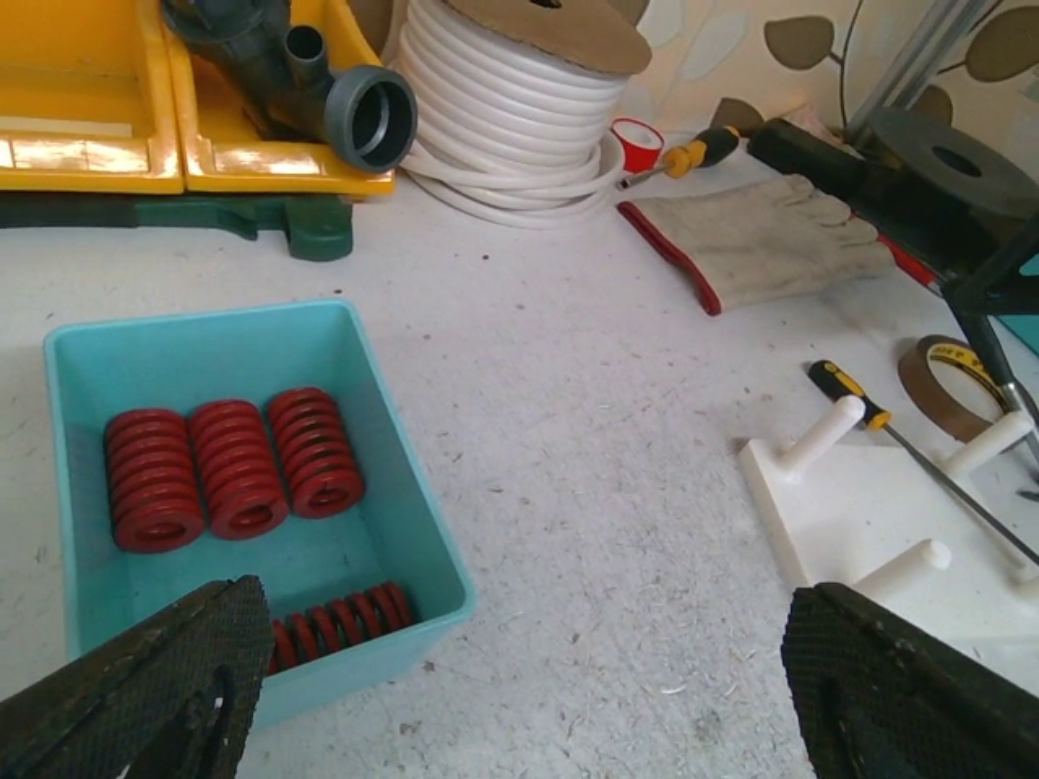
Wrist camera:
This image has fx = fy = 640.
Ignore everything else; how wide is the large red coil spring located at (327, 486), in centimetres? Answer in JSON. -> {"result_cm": 2.8}
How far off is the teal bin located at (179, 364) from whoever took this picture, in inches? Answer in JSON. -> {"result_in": 9.8}
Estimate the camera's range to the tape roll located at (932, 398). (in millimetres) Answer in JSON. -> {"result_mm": 458}
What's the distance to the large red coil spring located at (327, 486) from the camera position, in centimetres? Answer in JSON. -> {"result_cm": 25.7}
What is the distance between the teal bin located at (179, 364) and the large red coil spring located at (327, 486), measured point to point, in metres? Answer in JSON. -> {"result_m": 0.076}
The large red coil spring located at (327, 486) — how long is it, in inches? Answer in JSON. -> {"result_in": 2.2}
